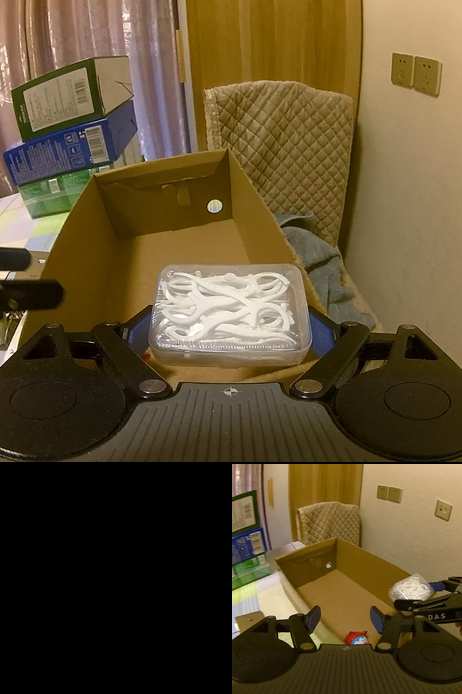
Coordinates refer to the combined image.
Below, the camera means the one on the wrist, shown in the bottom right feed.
Of the point at (x=357, y=511) and the point at (x=388, y=598), the one farther from the camera is the point at (x=357, y=511).
The point at (x=347, y=476) is at a depth of 0.633 metres.
From the viewpoint of this photo, the point at (x=456, y=616) is 0.102 metres away.
Seen from the camera, the point at (x=304, y=604) lies at a depth of 0.206 metres.
The point at (x=398, y=584) is at a depth of 0.217 metres.
